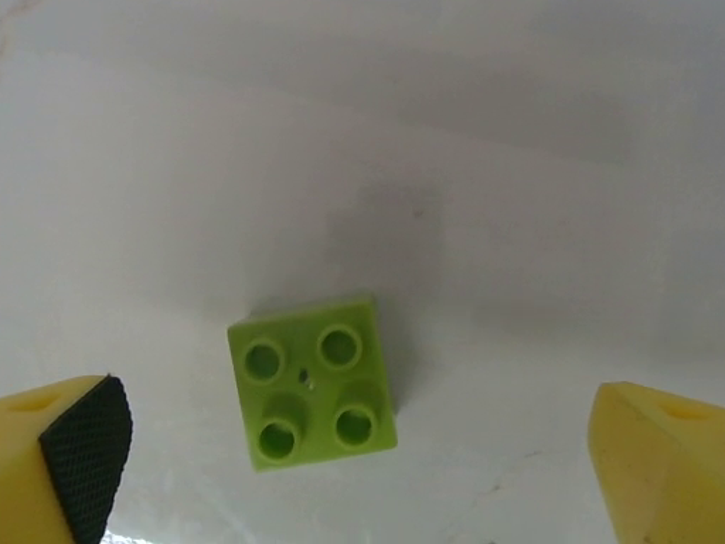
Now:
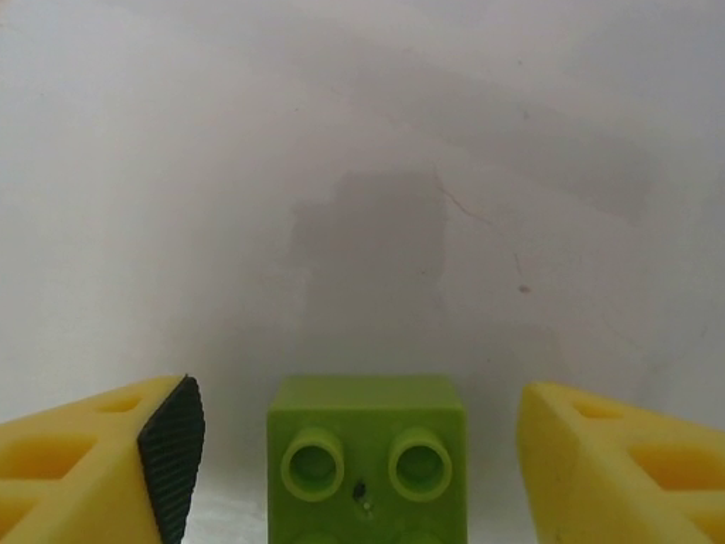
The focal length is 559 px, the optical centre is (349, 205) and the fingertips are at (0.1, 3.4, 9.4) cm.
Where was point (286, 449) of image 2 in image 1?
[241, 351]
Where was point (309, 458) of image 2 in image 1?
[260, 356]
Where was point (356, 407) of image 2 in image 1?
[290, 315]
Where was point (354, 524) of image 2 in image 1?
[302, 400]
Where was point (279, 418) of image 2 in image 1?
[234, 331]
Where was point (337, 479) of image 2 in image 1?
[281, 367]
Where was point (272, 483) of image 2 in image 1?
[236, 379]
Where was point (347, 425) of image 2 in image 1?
[285, 330]
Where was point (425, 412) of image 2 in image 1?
[339, 310]
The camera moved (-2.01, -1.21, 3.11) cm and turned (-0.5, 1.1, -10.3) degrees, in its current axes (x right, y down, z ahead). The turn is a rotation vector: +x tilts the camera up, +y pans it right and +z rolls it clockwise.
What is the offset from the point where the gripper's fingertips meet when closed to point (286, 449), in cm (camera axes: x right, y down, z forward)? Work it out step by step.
Same point in image 1: (241, 351)
Lens distortion: small
Corrected for the turn = (241, 351) rotated by (0.5, -1.1, 10.3) degrees = (206, 324)
Disparity in y = 324 - 449 = -125 px
Pixels from centre = 324 - 205 = 119 px
Depth = (focal length × move down - pixels from centre × move ahead) / disparity = (559 × (-1.21) - 119 × 3.11) / (-125) = (-676.39 - 370.09) / (-125) = -1046.48 / (-125) = 8.4 cm
Right of the camera = (x - centre x) × depth / focal length = (286 - 349) × 8.4 / 559 = -0.9 cm
Down from the camera = (y - centre y) × depth / focal length = (449 - 205) × 8.4 / 559 = 3.7 cm
Offset = (right, down, depth) - fingertips = (-0.9, 3.7, 8.4) - (0.1, 3.4, 9.4) = (-1.0, 0.3, -1.0) cm
If I closed now, would that point be between the fingertips? yes
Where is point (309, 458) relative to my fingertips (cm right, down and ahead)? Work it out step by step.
Same point in image 1: (260, 356)
Lens distortion: small
Corrected for the turn = (260, 356) rotated by (0.5, -1.1, 10.3) degrees = (224, 332)
Disparity in y = 332 - 458 = -126 px
Pixels from centre = 332 - 205 = 127 px
Depth = (focal length × move down - pixels from centre × move ahead) / disparity = (559 × (-1.21) - 127 × 3.11) / (-126) = (-676.39 - 394.97) / (-126) = -1071.36 / (-126) = 8.5 cm
Right of the camera = (x - centre x) × depth / focal length = (309 - 349) × 8.5 / 559 = -0.6 cm
Down from the camera = (y - centre y) × depth / focal length = (458 - 205) × 8.5 / 559 = 3.8 cm
Offset = (right, down, depth) - fingertips = (-0.6, 3.8, 8.5) - (0.1, 3.4, 9.4) = (-0.7, 0.4, -0.9) cm
If I closed now, would that point be between the fingertips? yes
